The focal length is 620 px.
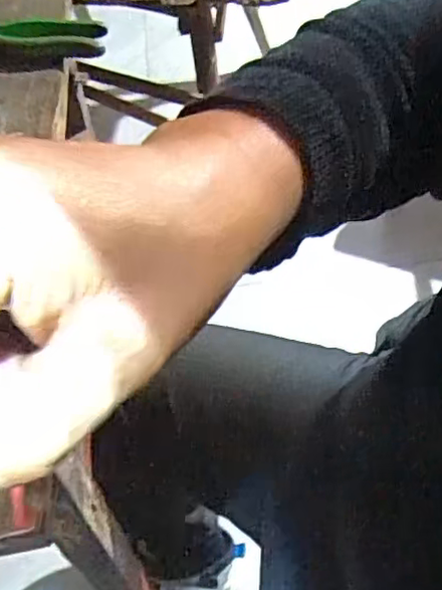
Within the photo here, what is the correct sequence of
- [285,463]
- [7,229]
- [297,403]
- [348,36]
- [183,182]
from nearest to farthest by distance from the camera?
1. [7,229]
2. [183,182]
3. [348,36]
4. [285,463]
5. [297,403]

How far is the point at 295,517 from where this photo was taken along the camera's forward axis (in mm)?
424

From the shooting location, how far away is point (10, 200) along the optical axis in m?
0.14

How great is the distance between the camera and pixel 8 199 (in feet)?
0.47

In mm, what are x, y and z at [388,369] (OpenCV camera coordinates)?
(107, 47, 398)

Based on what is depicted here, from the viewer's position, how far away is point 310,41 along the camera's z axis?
28.6cm

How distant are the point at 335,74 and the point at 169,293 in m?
0.17

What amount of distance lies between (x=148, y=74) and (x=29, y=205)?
1687 millimetres

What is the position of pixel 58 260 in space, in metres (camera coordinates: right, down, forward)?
(-0.038, -0.008, 0.151)

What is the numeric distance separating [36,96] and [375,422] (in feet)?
1.38

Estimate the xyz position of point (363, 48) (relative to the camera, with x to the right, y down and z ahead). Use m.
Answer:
(0.068, -0.118, 0.284)

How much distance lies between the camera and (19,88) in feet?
1.92

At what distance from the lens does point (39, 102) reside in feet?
1.88

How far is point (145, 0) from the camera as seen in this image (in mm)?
980

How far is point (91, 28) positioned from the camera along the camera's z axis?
23.81 inches

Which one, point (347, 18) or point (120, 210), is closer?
point (120, 210)

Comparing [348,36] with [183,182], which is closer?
[183,182]

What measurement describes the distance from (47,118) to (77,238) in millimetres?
454

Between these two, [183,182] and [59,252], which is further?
[183,182]

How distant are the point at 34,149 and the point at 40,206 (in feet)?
0.08

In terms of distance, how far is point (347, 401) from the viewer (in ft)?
1.39

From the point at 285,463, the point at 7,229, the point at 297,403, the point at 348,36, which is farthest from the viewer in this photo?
the point at 297,403

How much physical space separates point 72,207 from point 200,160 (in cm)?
6.5
